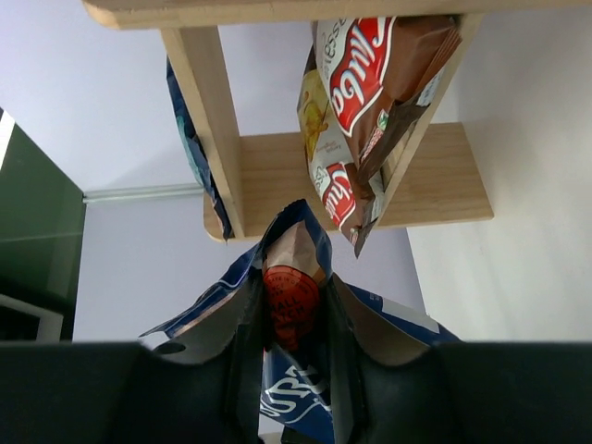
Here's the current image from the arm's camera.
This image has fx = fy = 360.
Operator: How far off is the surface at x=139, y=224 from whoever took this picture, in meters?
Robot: 1.067 m
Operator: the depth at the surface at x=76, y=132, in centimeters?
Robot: 86.2 cm
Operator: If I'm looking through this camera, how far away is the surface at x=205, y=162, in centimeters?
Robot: 38.2 cm
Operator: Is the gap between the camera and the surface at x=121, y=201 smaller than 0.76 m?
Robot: no
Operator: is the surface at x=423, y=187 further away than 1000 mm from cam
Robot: no
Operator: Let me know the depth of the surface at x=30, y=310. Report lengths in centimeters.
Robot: 229.3 cm
